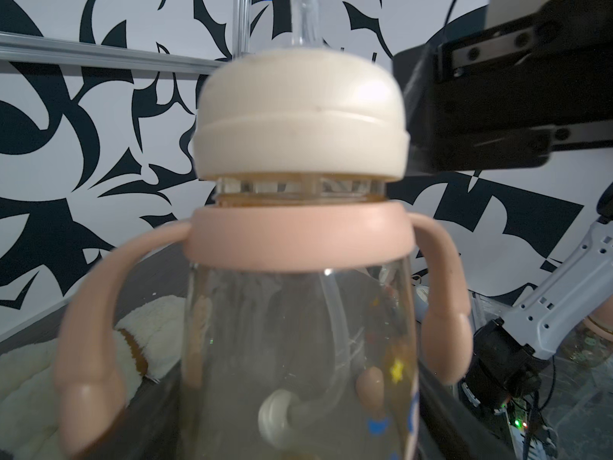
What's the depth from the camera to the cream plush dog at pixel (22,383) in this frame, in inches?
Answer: 10.3 in
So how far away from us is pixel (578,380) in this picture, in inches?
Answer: 22.2 in
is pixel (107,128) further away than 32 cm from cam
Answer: yes
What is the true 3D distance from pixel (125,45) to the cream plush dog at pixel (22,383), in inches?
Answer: 20.7 in
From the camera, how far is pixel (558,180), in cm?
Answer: 59.3 cm
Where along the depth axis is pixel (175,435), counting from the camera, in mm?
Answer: 70 mm
